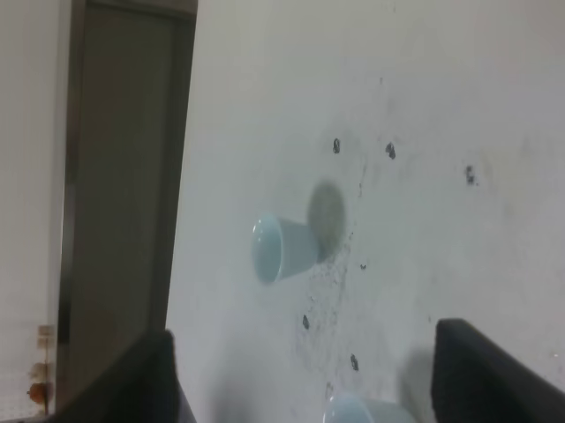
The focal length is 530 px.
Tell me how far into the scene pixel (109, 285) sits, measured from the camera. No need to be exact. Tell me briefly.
Approximately 1208 millimeters.
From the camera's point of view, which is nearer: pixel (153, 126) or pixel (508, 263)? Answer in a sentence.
It looks like pixel (508, 263) is nearer.
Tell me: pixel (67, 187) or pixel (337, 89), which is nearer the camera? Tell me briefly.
Looks like pixel (337, 89).
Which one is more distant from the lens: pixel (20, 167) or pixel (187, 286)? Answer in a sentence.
It's pixel (20, 167).
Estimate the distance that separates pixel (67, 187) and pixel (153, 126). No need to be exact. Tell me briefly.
Straight line: 214 millimeters.
